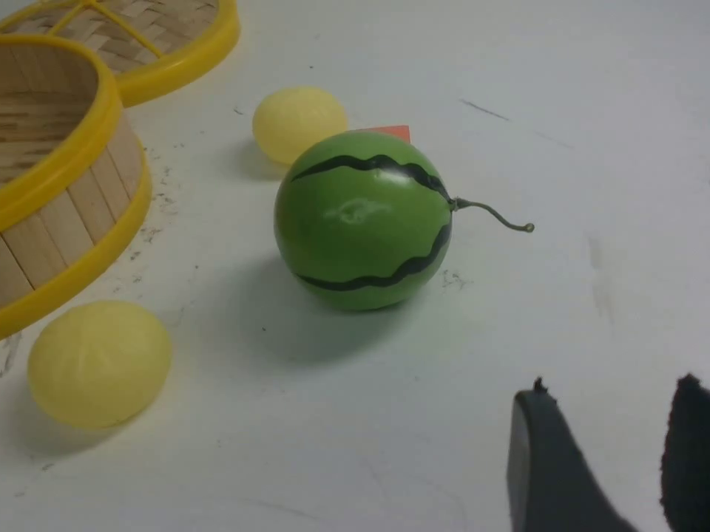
**How far back from the lens is the spot at pixel 456,413?**
25.7 cm

**Under 12 cm from the camera, the spot at pixel 429,391? Answer yes or no.**
No

**Estimate the camera's range to the spot at pixel 490,493.**
23.1 cm

**Along the viewing direction, how far away is the spot at pixel 46,88?**
43.2 cm

**the spot at pixel 415,233 or the spot at pixel 529,35 nearer to camera**
The spot at pixel 415,233

**Please tell me the depth of the spot at pixel 399,166 as seen from the camera.**
25.9 cm

